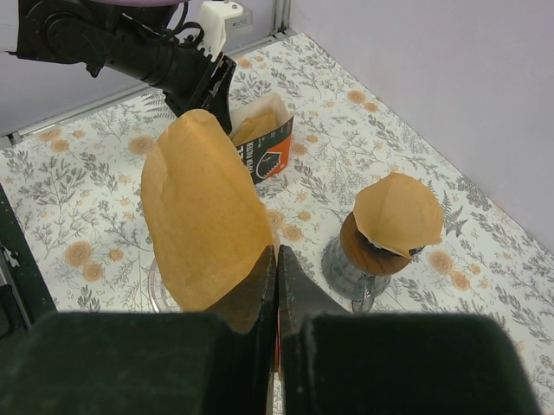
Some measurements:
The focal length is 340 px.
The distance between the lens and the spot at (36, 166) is 58 cm.
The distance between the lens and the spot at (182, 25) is 38 cm.
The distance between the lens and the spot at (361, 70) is 74 cm.
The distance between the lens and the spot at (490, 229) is 60 cm.
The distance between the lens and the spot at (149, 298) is 49 cm.
